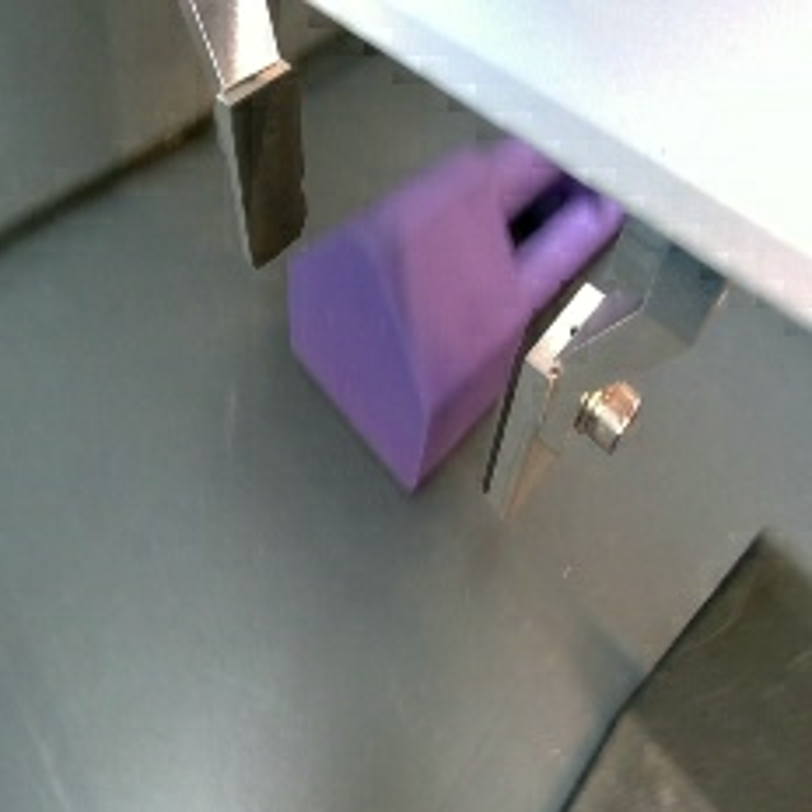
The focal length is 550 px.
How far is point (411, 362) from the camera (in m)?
0.125
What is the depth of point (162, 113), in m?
0.202
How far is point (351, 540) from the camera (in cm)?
14.5
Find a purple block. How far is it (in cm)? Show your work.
Location: (411, 316)
Endpoints: (364, 212), (514, 349)
Apparent size = sqrt((514 - 364)^2 + (349 - 212)^2) = 203 px
Real size: about 5.0 cm
Distance from the camera = focal length * real size / apparent size = 550 * 5.0 / 203 = 13.5 cm
